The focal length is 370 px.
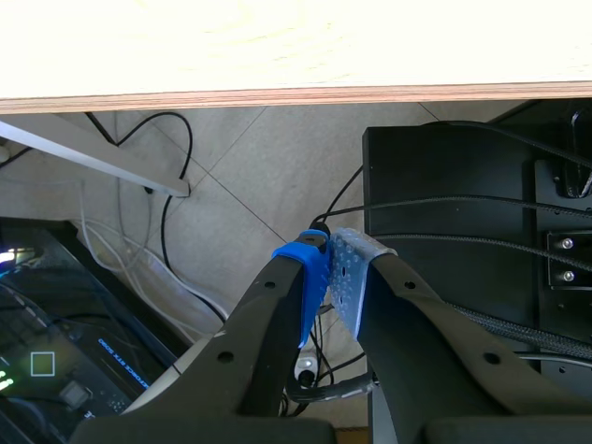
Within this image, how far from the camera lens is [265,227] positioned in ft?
2.877

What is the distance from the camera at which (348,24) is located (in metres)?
0.129

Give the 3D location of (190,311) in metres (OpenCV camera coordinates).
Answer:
(-0.254, 0.216, 0.881)

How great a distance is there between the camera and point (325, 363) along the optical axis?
0.840 m

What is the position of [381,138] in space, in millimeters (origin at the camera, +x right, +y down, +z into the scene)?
(84, -82, 365)

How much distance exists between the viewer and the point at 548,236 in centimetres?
34.2

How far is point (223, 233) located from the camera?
2.890 ft

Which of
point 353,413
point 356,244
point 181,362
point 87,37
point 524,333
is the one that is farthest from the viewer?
point 353,413

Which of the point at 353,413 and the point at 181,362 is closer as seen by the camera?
the point at 181,362

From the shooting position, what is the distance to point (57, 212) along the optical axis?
35.31 inches

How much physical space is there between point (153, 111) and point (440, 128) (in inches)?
29.17

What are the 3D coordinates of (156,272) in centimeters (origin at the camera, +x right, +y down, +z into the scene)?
(-33.6, 12.2, 88.6)

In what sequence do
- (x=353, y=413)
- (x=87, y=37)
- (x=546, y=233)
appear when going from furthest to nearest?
(x=353, y=413) → (x=546, y=233) → (x=87, y=37)

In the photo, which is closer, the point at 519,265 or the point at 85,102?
the point at 85,102

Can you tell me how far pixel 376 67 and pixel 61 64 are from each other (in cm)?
11.2

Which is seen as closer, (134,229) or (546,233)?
(546,233)

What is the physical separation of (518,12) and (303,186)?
749mm

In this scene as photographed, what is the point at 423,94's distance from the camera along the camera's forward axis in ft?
0.446

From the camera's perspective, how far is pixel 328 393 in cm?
37.8

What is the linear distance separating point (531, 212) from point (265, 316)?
0.367 meters

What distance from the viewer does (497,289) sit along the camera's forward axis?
1.173 feet

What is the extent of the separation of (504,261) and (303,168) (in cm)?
57.5

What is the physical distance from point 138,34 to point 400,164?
0.924 ft
